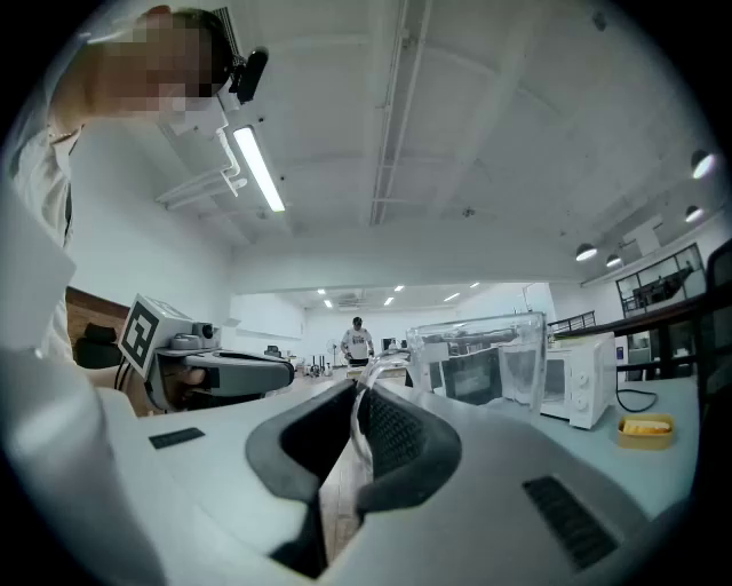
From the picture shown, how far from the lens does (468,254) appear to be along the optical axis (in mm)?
3373

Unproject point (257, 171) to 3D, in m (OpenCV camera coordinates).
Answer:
(-1.117, -1.278, 1.439)

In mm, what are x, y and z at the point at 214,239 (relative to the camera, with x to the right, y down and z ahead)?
(-2759, -963, 2539)

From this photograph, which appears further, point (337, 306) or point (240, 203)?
point (337, 306)

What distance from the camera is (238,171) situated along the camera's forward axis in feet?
4.444

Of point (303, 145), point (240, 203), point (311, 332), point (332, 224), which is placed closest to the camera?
point (303, 145)

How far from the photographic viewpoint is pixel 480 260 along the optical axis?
338.9cm

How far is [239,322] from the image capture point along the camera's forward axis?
2.932 m

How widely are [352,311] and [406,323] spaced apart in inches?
79.26

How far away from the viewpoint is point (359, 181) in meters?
2.435

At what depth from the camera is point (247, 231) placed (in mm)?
2943

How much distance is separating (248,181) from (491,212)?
14.999 feet

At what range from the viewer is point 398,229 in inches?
131.02

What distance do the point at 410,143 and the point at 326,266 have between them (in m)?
2.377

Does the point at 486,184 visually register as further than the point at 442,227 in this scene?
No

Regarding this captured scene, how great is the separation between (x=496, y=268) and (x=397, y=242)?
2.477 m

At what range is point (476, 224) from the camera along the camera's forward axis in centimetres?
344.2
